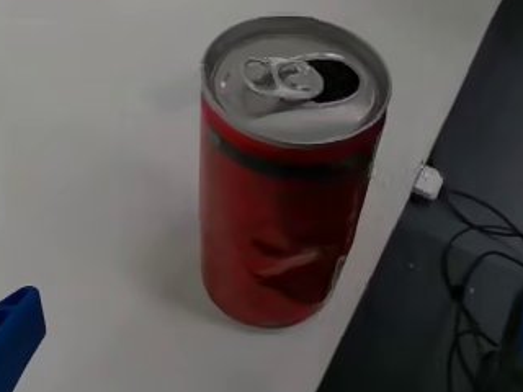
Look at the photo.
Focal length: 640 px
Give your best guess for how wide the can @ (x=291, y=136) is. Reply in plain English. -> Somewhere near 4.9 cm.
